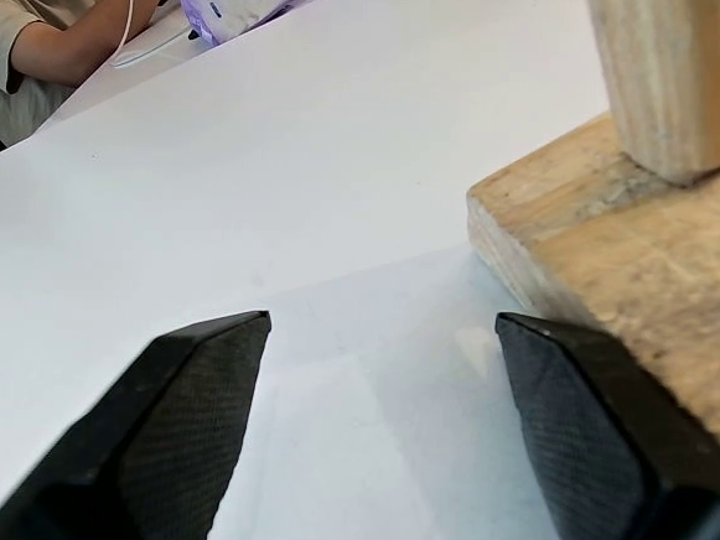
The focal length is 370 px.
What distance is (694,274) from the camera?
0.07m

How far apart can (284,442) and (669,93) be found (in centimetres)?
11.5

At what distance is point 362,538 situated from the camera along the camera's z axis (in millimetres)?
79

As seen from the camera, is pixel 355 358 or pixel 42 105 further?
pixel 42 105

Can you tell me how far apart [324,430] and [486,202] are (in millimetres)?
76

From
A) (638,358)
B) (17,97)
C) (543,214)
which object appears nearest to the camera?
(638,358)

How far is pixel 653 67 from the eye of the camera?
6.7cm

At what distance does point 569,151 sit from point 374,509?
0.338 ft

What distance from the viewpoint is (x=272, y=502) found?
91 millimetres

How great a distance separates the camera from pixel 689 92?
66 mm

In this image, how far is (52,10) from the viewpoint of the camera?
0.79m

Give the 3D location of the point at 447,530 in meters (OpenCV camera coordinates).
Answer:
(0.018, 0.054, 0.073)

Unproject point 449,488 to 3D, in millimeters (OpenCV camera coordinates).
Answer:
(19, 47, 77)

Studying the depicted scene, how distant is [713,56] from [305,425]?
0.377 feet

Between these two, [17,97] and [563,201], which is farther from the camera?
[17,97]

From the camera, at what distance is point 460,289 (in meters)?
0.11

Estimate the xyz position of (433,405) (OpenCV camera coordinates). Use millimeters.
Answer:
(18, 34, 91)

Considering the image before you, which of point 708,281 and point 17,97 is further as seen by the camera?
point 17,97

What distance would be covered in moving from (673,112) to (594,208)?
22 mm

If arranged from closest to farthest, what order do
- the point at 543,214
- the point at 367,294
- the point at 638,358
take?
the point at 638,358 → the point at 543,214 → the point at 367,294

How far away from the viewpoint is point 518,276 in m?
0.10

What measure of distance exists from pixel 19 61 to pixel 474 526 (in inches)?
37.05

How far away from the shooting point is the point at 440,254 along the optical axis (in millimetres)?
122
